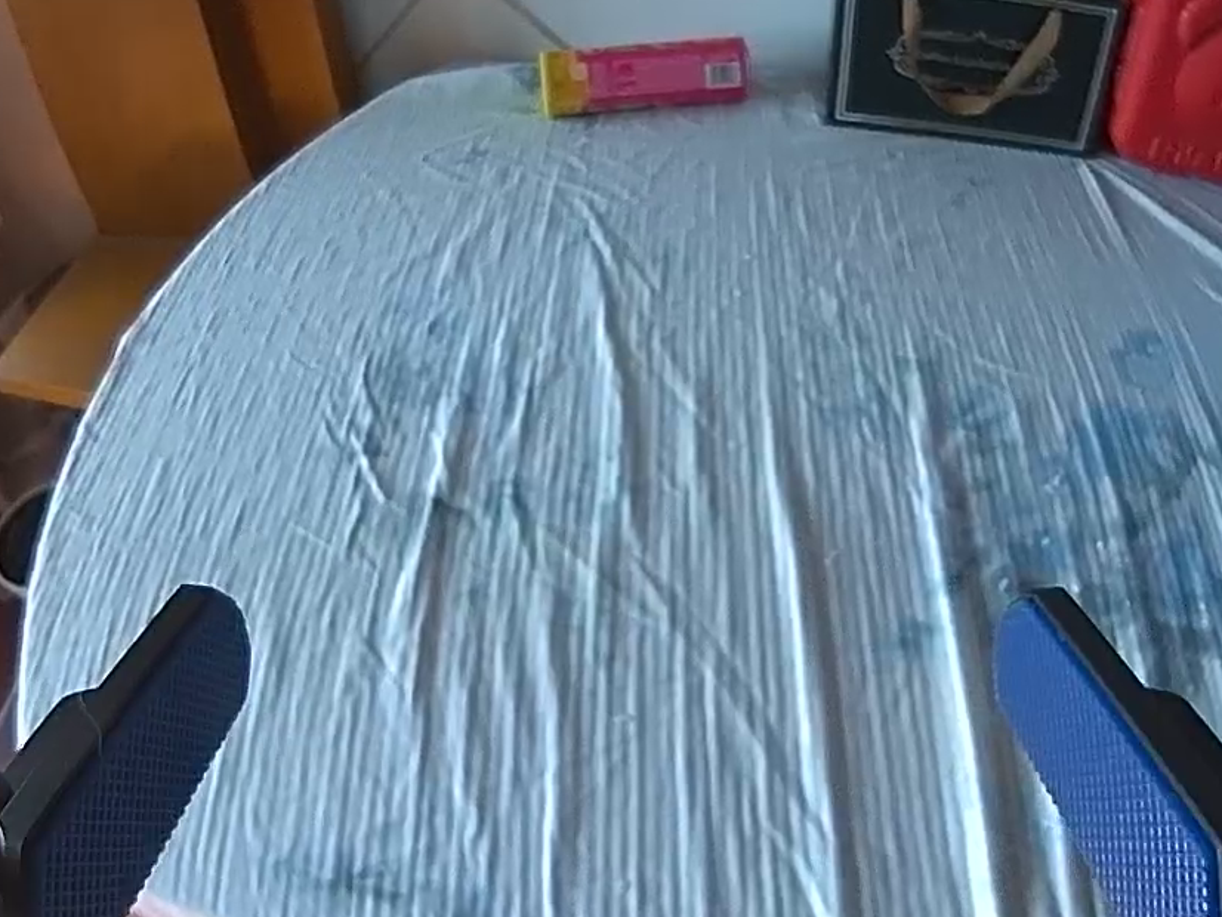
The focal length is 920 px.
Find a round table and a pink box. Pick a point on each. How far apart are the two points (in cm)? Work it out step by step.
Round table: pixel (642, 500), depth ≈ 58.9 cm
Pink box: pixel (642, 77), depth ≈ 90.1 cm
Offset in the image plane ≈ 36.4 cm
Depth offset = 90.1 - 58.9 = 31.2 cm
Straight-line distance = √(offset in the image plane² + depth offset²) = √(36.4² + 31.2²) = 47.9 cm
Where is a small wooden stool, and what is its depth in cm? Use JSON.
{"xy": [79, 321], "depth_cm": 102.8}
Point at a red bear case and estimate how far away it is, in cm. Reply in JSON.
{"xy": [1221, 56], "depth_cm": 70.3}
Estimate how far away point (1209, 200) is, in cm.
79.9
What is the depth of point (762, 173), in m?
0.85
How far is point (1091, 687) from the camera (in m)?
0.09
